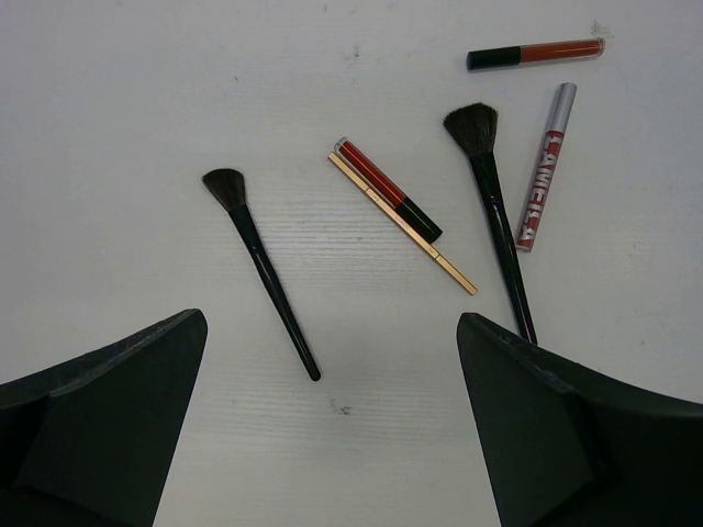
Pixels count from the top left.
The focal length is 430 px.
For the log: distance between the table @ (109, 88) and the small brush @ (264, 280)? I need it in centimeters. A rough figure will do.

20 centimetres

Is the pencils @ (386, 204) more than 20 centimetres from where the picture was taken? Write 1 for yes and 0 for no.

1

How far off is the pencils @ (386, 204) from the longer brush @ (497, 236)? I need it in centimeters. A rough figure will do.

9 centimetres

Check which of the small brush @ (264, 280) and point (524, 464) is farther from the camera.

the small brush @ (264, 280)

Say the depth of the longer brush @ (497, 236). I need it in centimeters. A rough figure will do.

32 centimetres

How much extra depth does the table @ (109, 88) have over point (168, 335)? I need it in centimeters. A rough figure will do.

21 centimetres

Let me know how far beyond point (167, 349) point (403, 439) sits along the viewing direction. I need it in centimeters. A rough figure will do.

20 centimetres

